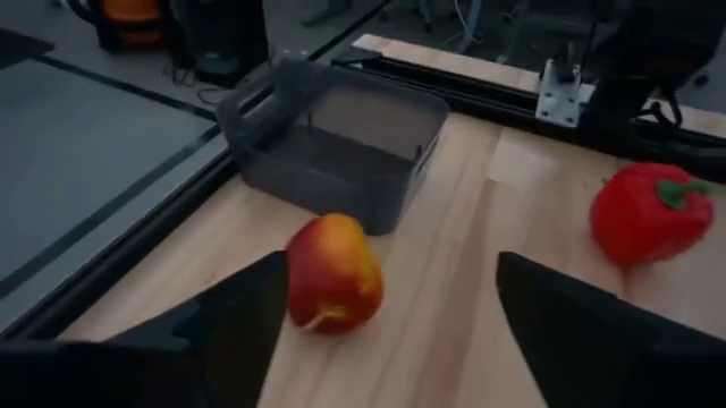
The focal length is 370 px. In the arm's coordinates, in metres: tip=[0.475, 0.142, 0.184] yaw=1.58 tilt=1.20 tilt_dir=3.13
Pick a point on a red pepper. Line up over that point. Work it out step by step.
Red pepper: at (651, 211)
Where the gripper would land: below the image
Gap right in the image ≈ 0.217 m
Gap up in the image ≈ 0.140 m
Image right, in the arm's axes = (cos(yaw), sin(yaw)) = (cos(1.58), sin(1.58)) = (-0.009, 1.000)
Image up, in the arm's axes = (-sin(yaw), cos(yaw)) = (-1.000, -0.009)
Move = gap right × image right + gap up × image up = 0.217 × (-0.009, 1.000) + 0.140 × (-1.000, -0.009) = (-0.142, 0.216) m
Goal = tip + move = (0.475, 0.142) + (-0.142, 0.216) = (0.333, 0.358) m
Length of the move = √((-0.142)² + 0.216²) = 0.258 m
Lined up already (within 0.02 m)? 0.258 ≥ 0.02, so no
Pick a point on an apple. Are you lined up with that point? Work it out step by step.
Apple: at (334, 265)
Where the gripper would land: below the image
Gap right in the image ≈ -0.024 m
Gap up in the image ≈ 0.069 m
Image right, in the arm's axes = (cos(yaw), sin(yaw)) = (cos(1.58), sin(1.58)) = (-0.009, 1.000)
Image up, in the arm's axes = (-sin(yaw), cos(yaw)) = (-1.000, -0.009)
Move = gap right × image right + gap up × image up = -0.024 × (-0.009, 1.000) + 0.069 × (-1.000, -0.009) = (-0.069, -0.025) m
Goal = tip + move = (0.475, 0.142) + (-0.069, -0.025) = (0.406, 0.117) m
Length of the move = √((-0.069)² + (-0.025)²) = 0.073 m
Lined up (within 0.02 m)? 0.073 ≥ 0.02, so no
